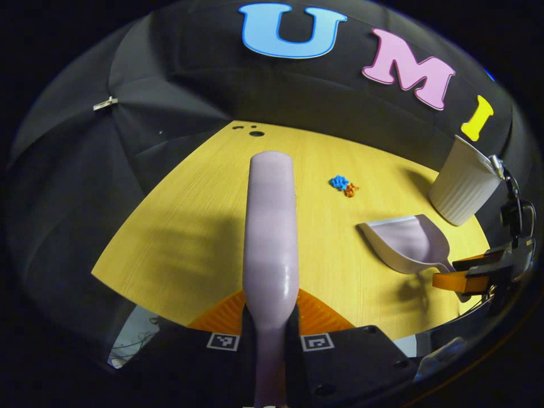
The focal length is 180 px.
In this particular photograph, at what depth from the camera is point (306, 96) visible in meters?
0.516

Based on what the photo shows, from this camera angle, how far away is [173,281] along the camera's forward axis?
0.210 m

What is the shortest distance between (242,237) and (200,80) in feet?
2.147

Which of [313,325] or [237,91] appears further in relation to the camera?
[237,91]

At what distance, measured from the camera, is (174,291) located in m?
0.199

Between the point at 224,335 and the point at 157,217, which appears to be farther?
the point at 157,217

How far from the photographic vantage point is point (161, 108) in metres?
0.492

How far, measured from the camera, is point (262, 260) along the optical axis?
4.10 inches

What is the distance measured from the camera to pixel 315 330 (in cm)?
7.6

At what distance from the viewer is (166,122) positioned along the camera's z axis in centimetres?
54.2

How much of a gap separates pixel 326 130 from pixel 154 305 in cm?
76.0

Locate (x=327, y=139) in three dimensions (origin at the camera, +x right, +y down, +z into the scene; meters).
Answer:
(0.214, -0.285, 0.637)

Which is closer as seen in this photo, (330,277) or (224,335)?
(224,335)

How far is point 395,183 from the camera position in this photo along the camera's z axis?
46.2 cm

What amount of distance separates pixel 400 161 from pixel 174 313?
34.76 inches

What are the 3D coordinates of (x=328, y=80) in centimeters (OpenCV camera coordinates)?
(18.8, -45.8, 44.0)

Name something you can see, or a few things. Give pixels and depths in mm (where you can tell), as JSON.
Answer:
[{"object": "white ribbed garbage bin", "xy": [460, 182]}, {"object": "trash", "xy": [344, 185], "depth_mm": 397}, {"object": "small broom", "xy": [270, 226], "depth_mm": 114}, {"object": "yellow desktop", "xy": [177, 237], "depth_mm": 267}]

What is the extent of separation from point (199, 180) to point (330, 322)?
38.4 centimetres
